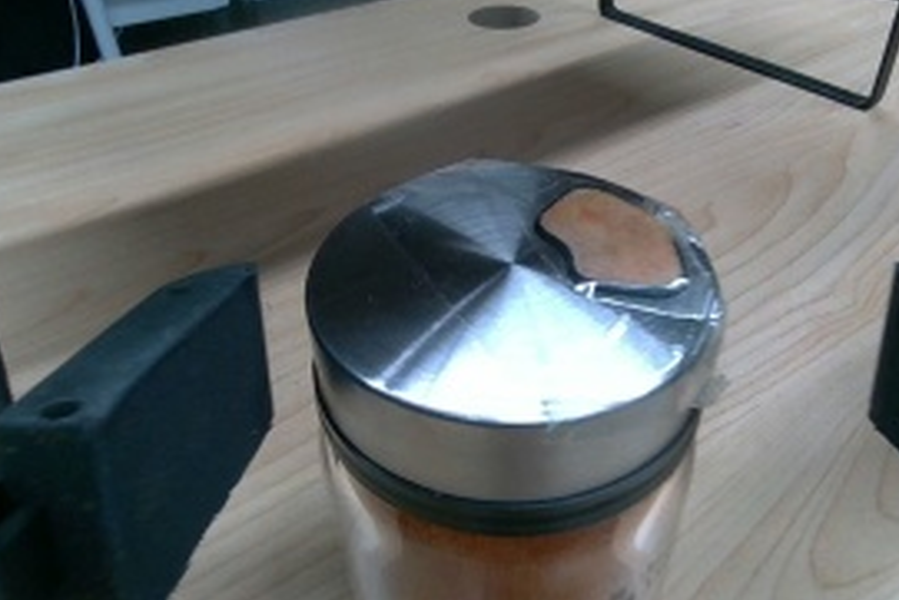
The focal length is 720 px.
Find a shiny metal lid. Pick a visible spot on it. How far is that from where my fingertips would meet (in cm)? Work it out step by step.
Where the fingertips would meet: at (559, 307), depth: about 11.4 cm
Shiny metal lid: at (515, 300), depth: about 6.3 cm
Forward = object depth - fingertip depth = 6.3 - 11.4 = -5.1 cm
Right of the fingertips: about -0.8 cm
Down from the fingertips: about -0.4 cm
Distance = sqrt(forward^2 + right^2 + down^2) = sqrt((-5.1)^2 + (-0.8)^2 + (-0.4)^2) = 5.2 cm
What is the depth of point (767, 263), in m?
0.19
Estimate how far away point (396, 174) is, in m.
0.23
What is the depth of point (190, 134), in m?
0.25
